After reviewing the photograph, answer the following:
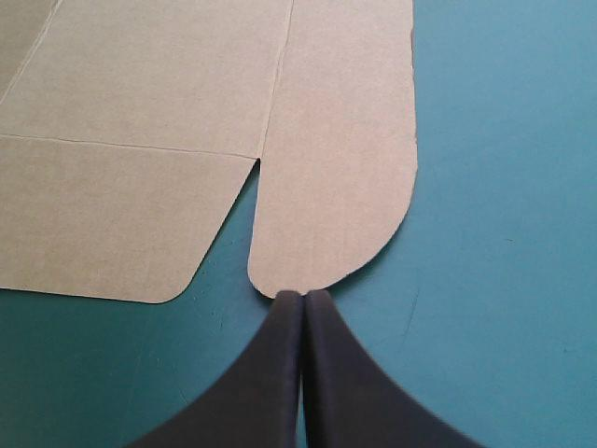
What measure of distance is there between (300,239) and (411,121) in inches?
4.24

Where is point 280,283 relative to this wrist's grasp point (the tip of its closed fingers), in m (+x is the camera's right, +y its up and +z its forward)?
(-0.010, -0.010, 0.120)

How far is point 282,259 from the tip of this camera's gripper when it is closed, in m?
0.127

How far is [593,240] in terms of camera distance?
0.253m

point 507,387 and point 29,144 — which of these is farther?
point 29,144

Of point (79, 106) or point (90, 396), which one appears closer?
point (90, 396)

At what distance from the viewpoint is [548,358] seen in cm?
22.5

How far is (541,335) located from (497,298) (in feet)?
0.084

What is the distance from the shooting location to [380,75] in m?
0.312

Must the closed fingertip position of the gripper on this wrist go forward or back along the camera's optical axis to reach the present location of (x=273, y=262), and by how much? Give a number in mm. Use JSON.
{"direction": "forward", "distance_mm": 126}

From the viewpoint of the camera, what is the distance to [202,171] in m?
0.278

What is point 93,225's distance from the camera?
0.261m

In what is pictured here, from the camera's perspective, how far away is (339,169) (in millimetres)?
277

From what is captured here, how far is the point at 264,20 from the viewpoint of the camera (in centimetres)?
34.0

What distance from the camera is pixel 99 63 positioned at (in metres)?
0.322

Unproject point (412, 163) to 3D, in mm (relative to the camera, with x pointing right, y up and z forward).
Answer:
(70, 23, 279)

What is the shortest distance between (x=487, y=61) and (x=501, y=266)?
149 millimetres

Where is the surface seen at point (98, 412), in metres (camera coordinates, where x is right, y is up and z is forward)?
(-0.093, -0.098, 0.216)

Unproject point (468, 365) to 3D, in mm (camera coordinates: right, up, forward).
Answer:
(83, -79, 224)

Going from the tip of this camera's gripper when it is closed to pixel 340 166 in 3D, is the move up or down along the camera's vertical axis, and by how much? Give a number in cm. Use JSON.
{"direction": "up", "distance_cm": 5.4}

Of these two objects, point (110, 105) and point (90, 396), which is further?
point (110, 105)

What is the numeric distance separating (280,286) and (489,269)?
0.111m

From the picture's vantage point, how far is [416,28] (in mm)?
333

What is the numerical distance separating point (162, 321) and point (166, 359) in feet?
0.063

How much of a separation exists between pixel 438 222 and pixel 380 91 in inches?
3.88
